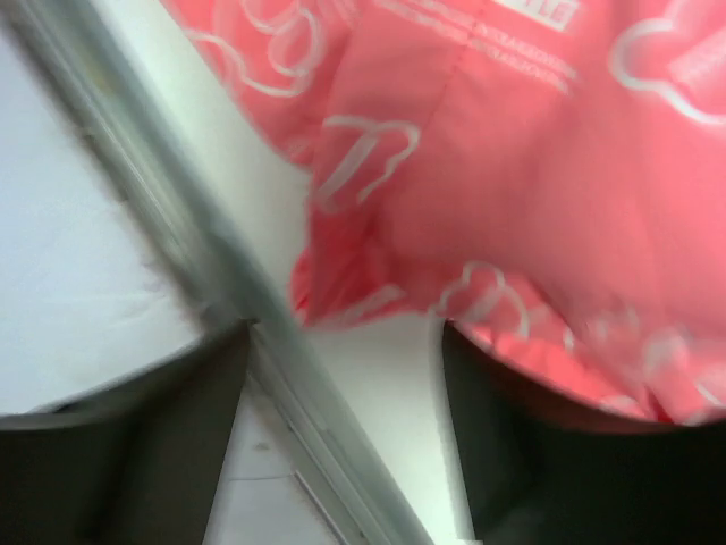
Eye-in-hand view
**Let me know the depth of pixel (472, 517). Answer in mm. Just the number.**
103

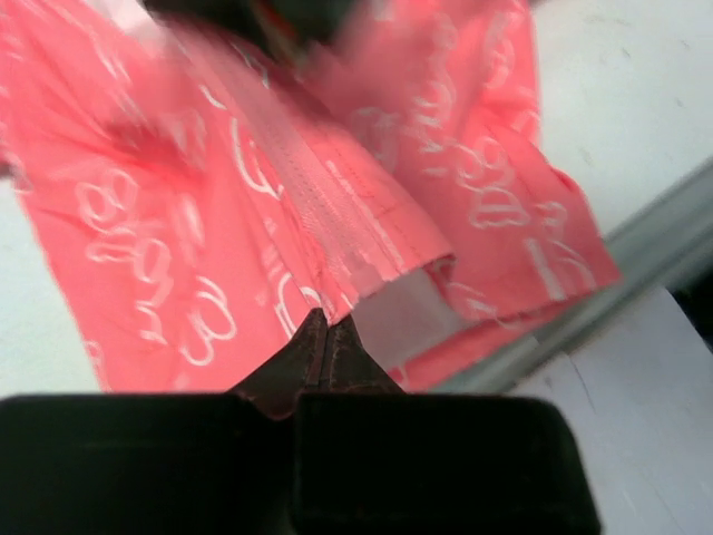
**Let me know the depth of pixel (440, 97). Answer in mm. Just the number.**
299

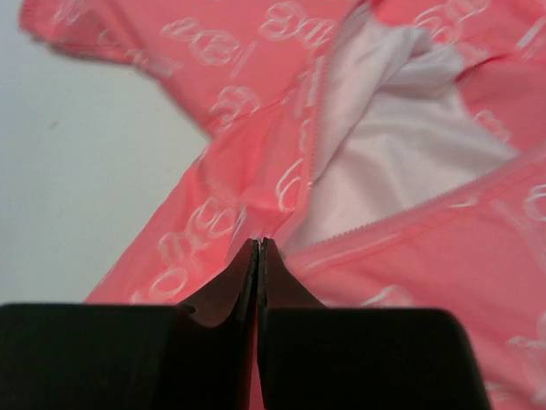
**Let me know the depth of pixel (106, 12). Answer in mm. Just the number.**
357

